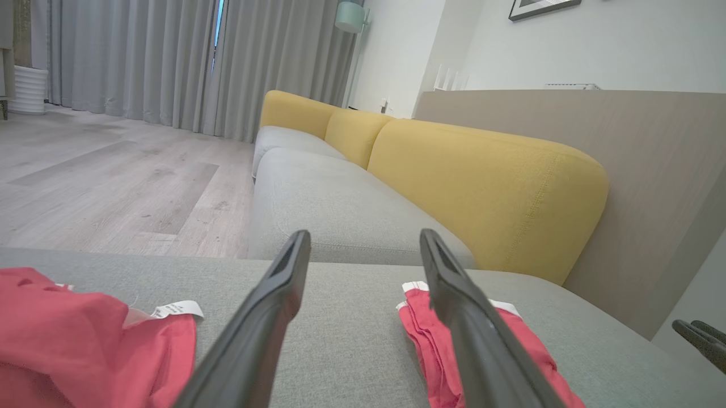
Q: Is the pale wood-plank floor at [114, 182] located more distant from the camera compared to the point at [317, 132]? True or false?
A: false
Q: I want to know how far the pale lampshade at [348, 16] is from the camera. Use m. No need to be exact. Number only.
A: 2.7
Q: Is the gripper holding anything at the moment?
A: No, its jaws are open
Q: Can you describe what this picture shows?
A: An open gripper is over a grey sofa seat with red fabric on either side, with yellow backrests, grey curtains and a pale wood floor beyond.
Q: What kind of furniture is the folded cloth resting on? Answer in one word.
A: Sofa
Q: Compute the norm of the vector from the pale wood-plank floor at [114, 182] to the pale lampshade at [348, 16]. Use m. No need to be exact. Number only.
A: 2.5
